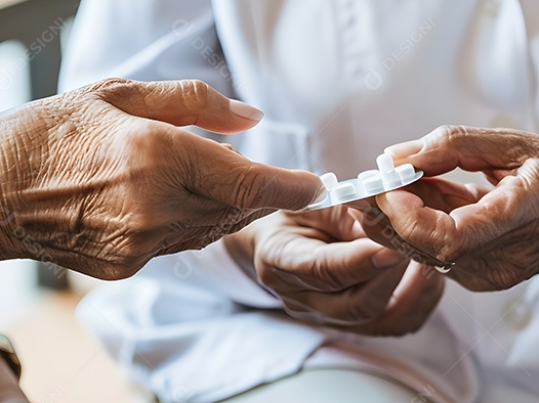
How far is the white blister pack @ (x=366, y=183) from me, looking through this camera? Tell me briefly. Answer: 30.9 inches.
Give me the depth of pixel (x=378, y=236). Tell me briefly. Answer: 31.9 inches or so.
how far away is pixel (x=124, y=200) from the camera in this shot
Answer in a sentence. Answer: The depth is 26.6 inches.
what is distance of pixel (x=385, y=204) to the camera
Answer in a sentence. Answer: The depth is 30.8 inches.
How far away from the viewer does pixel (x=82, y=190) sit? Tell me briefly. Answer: Around 26.9 inches.
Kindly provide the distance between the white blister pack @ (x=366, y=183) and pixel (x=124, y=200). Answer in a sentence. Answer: It's about 6.4 inches.
